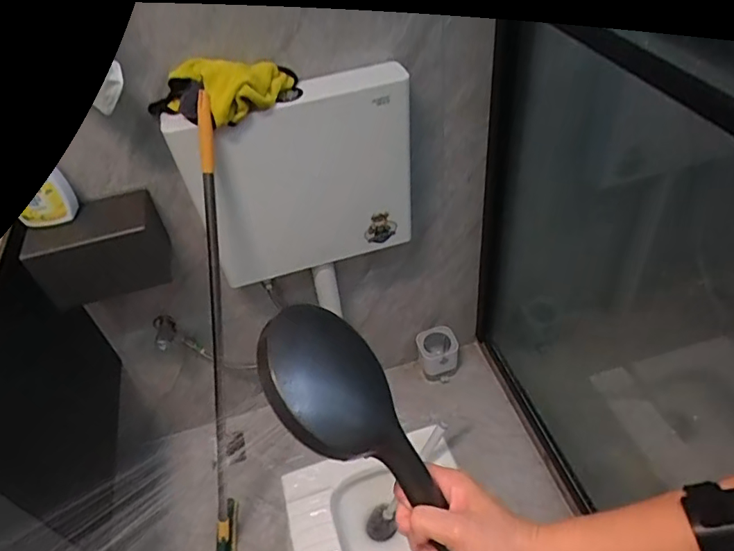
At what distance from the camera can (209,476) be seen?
4.470 feet

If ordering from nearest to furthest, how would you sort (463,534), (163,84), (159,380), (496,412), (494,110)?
(463,534)
(163,84)
(494,110)
(159,380)
(496,412)

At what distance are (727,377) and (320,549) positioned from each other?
3.788 feet

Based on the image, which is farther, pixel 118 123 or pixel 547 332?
pixel 547 332

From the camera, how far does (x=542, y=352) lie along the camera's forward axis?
5.008 feet

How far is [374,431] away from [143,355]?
0.998m

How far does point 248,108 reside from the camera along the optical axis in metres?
0.805

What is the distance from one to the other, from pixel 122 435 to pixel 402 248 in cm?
84.1

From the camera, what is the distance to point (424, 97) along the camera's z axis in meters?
0.954

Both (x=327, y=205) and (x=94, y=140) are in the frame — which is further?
(x=327, y=205)

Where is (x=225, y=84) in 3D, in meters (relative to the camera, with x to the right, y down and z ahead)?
(-0.211, -0.284, 0.776)

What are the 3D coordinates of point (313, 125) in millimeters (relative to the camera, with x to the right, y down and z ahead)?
(-93, -259, 903)

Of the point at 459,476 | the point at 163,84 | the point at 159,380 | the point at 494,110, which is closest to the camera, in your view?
the point at 459,476

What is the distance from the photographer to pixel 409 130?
3.086ft

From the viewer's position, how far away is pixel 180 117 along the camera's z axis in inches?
32.17

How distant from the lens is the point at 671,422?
1.386 m

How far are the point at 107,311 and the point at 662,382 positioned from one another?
1402mm

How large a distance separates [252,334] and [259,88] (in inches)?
23.60

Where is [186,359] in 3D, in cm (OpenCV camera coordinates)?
(-44.6, 20.7, 129.2)

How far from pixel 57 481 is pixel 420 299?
0.888m

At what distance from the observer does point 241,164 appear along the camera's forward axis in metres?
0.901

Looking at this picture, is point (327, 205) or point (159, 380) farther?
point (159, 380)

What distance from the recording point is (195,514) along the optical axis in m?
1.316
